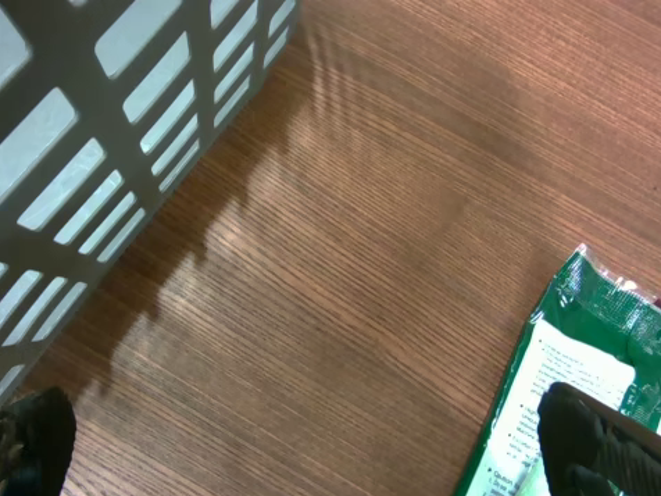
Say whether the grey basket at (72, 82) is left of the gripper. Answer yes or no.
yes

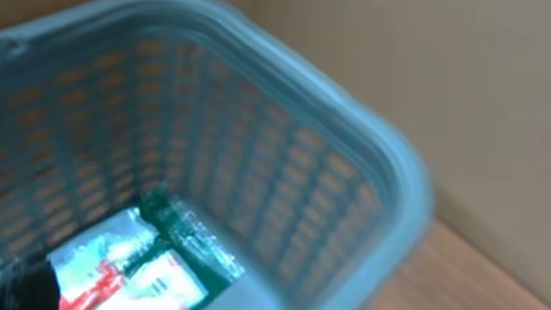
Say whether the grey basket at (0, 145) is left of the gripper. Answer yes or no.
yes

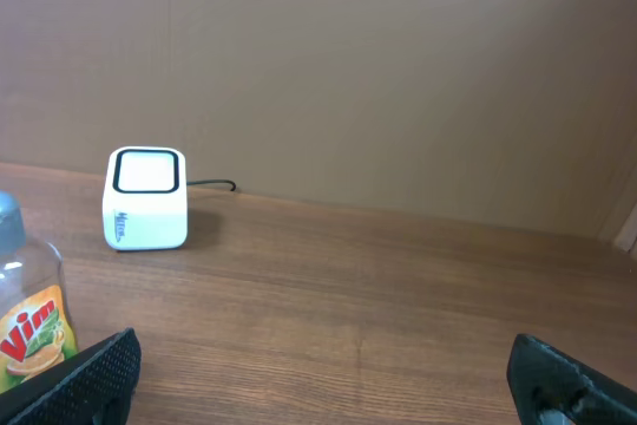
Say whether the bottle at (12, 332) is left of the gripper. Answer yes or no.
yes

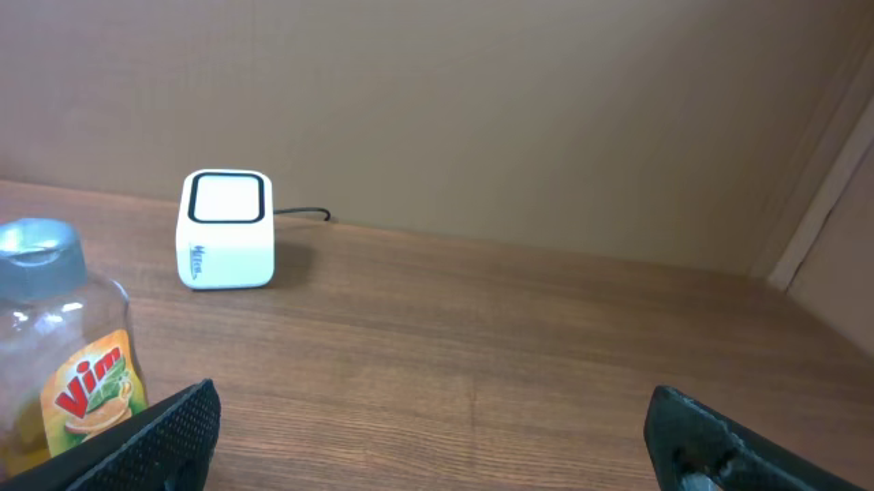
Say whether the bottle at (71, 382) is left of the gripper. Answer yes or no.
yes

